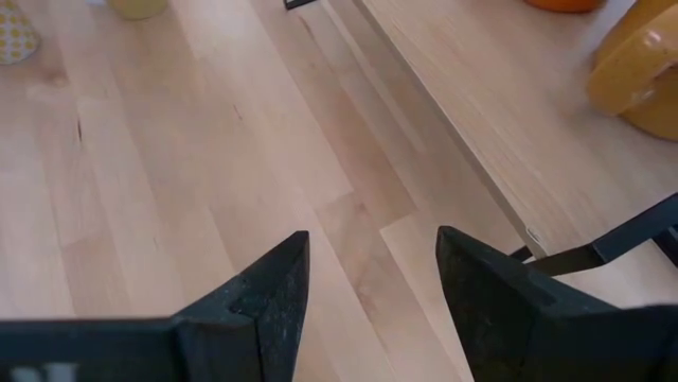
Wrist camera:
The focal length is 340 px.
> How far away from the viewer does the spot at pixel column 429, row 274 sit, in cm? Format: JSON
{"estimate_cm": 32.4}
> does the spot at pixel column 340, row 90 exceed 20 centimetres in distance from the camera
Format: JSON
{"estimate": true}
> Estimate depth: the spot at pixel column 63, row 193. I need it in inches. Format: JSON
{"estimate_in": 13.7}
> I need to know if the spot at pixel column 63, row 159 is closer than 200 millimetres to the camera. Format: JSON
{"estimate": false}
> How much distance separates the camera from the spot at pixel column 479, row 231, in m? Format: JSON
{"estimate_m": 0.339}
